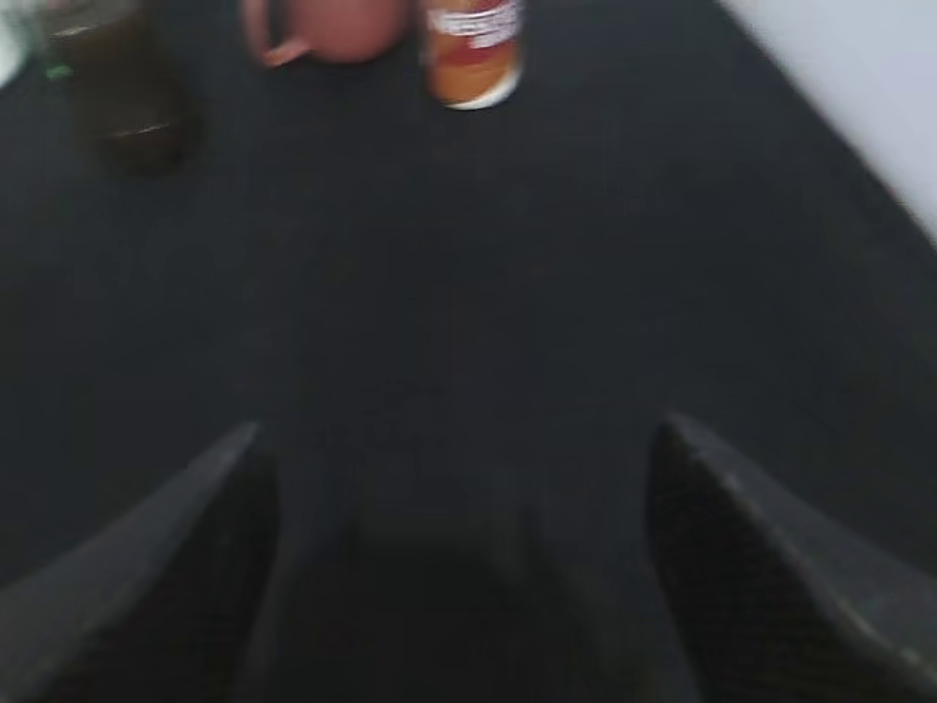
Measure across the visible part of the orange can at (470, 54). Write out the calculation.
Physical span ≈ 5.5 cm
Edges: (423, 54), (519, 54)
Span in the image = 519 - 423 = 96 px
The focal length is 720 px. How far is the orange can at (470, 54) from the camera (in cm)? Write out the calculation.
Distance = focal length * physical span / span in the image = 720 * 5.5 / 96 = 41.2 cm
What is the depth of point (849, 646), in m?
0.061
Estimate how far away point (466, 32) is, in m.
0.388
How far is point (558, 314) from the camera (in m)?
0.337
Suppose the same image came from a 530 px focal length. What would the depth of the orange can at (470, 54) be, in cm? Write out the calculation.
Distance = focal length * physical span / span in the image = 530 * 5.5 / 96 = 30.4 cm
